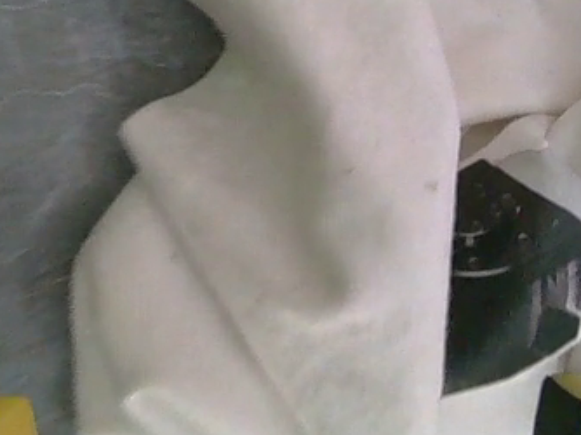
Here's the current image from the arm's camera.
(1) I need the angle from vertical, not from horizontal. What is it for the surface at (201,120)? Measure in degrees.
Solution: 29
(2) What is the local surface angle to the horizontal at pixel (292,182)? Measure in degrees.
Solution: 74
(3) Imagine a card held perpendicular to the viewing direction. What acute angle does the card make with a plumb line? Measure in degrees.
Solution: 51
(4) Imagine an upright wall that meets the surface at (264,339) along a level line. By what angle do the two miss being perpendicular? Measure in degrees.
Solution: 58
